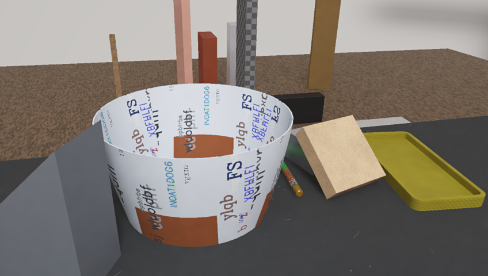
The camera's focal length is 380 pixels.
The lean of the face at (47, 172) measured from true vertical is 0 degrees.
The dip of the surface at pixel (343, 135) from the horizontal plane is 40 degrees.
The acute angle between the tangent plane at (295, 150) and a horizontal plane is 90 degrees.
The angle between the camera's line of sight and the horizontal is 25 degrees.
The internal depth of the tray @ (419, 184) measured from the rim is 0.4 in.
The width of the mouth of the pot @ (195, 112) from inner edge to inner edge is 8.2 in.
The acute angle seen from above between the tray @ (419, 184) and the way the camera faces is 9 degrees.
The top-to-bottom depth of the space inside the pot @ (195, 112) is 4.3 in.
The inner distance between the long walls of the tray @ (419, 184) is 3.3 in.
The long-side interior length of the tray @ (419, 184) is 7.1 in.
